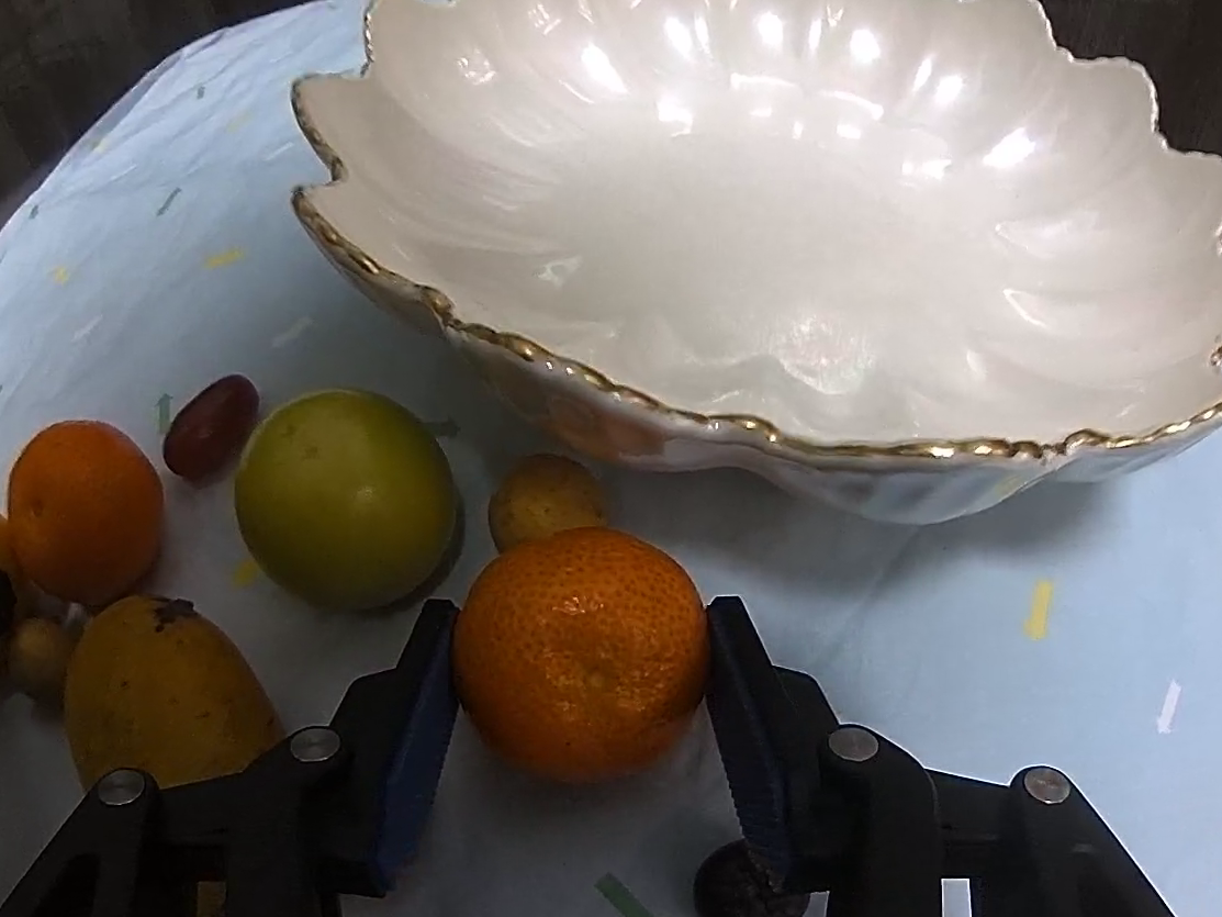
Q1. Would a robot that believes the mango is further left than the green fruit @ x=347, y=501 in this view be mistaken?
A1. no

Q2. To get the green fruit @ x=347, y=501 out of the picture by the shortest sideways route, do I slide it left or right?
A2. left

Q3. Which piece, right or left, would the small yellow fruit @ x=547, y=501 land in if the picture were sliced top to bottom at a point between the small yellow fruit @ x=547, y=501 and the mango?
A3. right

Q4. Would a robot be mistaken if it reported that the red grape @ x=212, y=424 appears left of the small yellow fruit @ x=547, y=501 in the camera image?
A4. no

Q5. Viewing this photo on a small screen that starts at the top and scrolls down, which of the mango or the red grape @ x=212, y=424 comes into view first?
A5. the red grape

Q6. Which half of the picture (right or left) would you mask so that the red grape @ x=212, y=424 disappears?
A6. left

